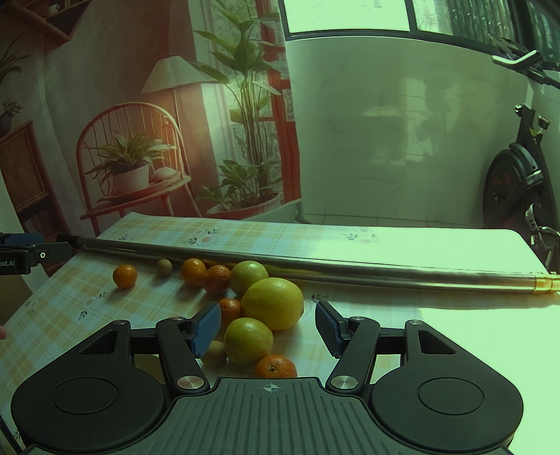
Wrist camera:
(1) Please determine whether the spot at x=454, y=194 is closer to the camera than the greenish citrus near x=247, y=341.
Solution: no
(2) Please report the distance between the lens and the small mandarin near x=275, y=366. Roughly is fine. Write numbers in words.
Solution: eight inches
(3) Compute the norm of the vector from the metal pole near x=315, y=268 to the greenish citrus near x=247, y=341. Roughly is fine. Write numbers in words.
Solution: five inches
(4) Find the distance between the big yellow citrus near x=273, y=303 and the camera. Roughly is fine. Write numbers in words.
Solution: ten inches
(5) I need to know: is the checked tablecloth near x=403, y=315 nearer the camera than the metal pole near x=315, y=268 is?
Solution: yes
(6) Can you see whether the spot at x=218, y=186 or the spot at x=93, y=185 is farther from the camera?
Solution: the spot at x=218, y=186
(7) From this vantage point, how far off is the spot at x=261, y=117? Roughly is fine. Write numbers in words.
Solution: thirty-nine inches
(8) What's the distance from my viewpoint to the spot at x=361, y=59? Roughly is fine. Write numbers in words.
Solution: thirty-seven inches
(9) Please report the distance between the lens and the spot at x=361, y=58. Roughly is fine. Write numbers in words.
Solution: thirty-seven inches
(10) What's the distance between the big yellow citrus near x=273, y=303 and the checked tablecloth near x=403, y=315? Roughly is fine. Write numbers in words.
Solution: six inches
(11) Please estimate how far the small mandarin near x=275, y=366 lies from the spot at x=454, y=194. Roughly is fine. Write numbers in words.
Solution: fifty-six inches
